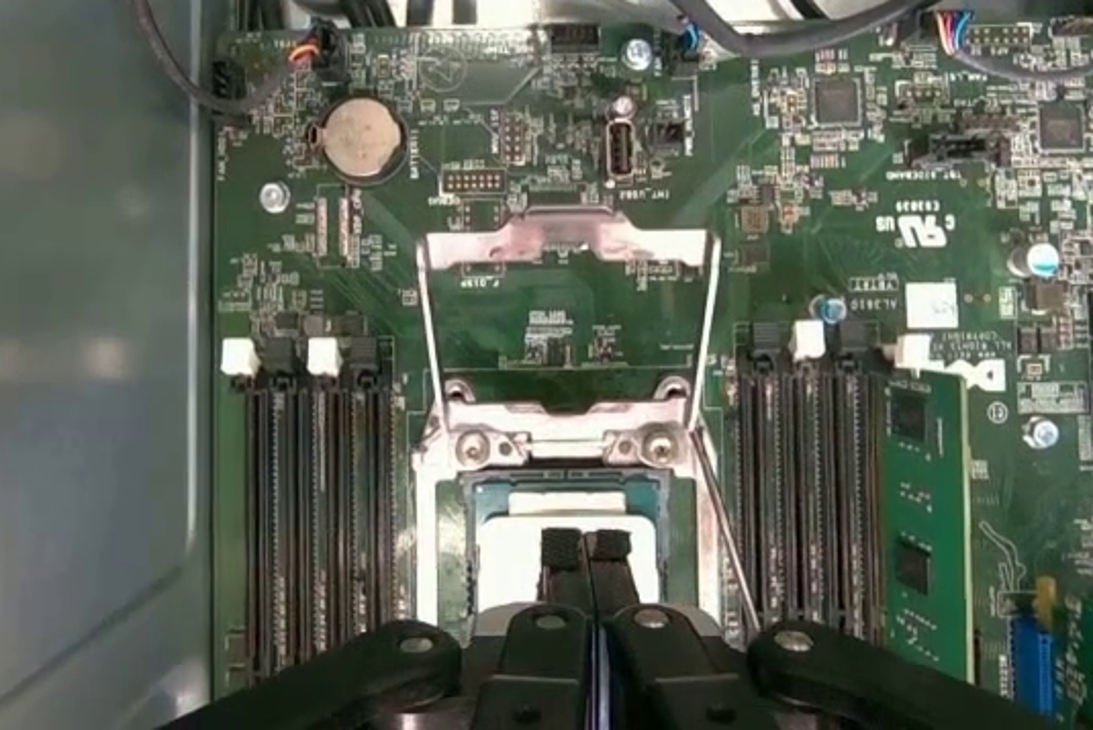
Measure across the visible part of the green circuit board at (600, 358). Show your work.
True size ≈ 20.8 cm
Opposite edges: (257, 357), (1090, 361)
Size in the image = √((1090 - 257)² + (361 - 357)²) = 833 px
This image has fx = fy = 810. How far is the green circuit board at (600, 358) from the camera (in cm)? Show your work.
Distance from the camera = focal length × true size / size in the image = 810 × 20.8 / 833 = 20.2 cm
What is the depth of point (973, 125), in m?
0.208
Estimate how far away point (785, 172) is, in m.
0.209
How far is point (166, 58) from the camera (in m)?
0.179
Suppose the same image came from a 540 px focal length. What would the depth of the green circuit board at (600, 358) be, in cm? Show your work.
Distance from the camera = focal length × true size / size in the image = 540 × 20.8 / 833 = 13.5 cm
